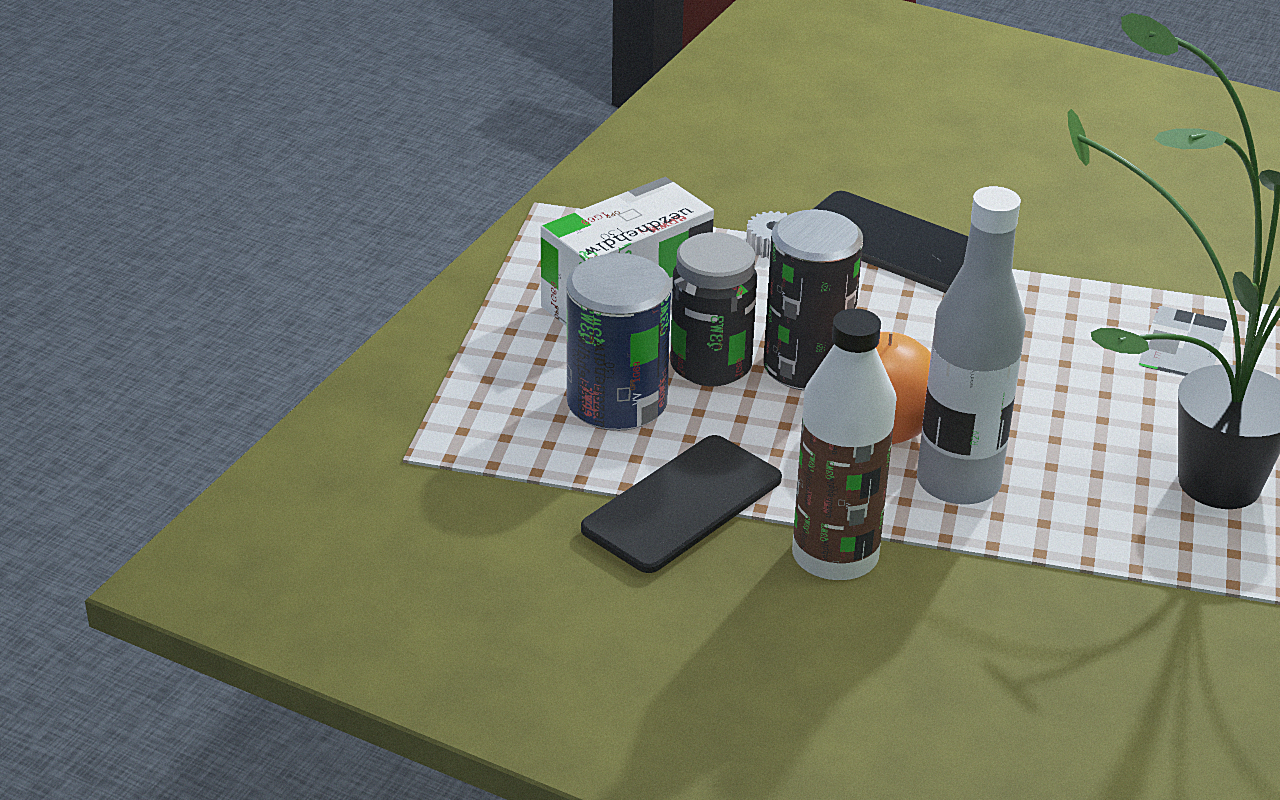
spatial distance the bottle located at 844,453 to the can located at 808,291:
0.2 meters.
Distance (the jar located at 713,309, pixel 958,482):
0.2 meters.
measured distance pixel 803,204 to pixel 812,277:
0.3 meters.
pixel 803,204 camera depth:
1.8 meters.
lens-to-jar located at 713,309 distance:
1.6 meters.
